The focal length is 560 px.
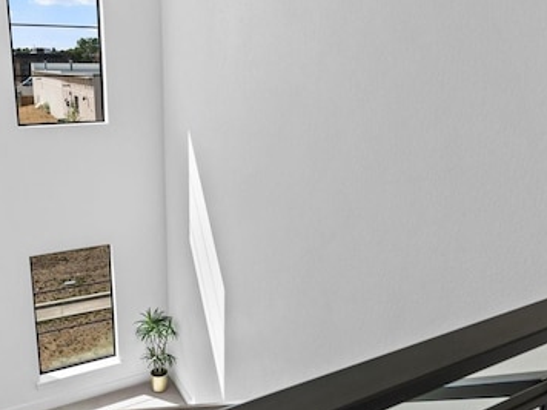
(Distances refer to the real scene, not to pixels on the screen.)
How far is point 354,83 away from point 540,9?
0.98 m

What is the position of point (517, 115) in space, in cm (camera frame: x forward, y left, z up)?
(189, -80, 30)

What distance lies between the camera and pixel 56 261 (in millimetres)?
5683

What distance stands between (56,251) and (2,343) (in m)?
1.04

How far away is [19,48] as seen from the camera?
5029mm

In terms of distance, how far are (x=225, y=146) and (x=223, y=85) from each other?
1.49ft

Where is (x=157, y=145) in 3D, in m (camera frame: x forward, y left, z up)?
(5.71, 1.21, 0.62)

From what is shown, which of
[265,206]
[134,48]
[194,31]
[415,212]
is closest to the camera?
[415,212]

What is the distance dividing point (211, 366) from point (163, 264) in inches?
57.8

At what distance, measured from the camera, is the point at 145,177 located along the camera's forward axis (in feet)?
18.8

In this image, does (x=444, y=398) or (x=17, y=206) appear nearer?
(x=444, y=398)

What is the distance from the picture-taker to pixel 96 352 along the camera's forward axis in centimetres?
605

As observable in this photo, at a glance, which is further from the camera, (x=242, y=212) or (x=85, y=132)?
(x=85, y=132)

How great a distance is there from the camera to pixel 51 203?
531 centimetres

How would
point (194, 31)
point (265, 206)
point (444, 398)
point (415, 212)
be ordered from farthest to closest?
point (194, 31) → point (265, 206) → point (415, 212) → point (444, 398)

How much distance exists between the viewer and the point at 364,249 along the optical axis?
8.89 ft

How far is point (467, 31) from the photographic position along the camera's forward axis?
204 centimetres

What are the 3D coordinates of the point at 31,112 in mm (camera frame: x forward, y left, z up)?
(5158, 2303, 877)

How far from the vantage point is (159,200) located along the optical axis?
19.3 ft

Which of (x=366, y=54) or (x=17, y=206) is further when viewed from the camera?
(x=17, y=206)

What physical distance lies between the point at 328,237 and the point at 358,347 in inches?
22.7

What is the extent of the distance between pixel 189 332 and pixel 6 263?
1.87 meters

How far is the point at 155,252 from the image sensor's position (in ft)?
19.6
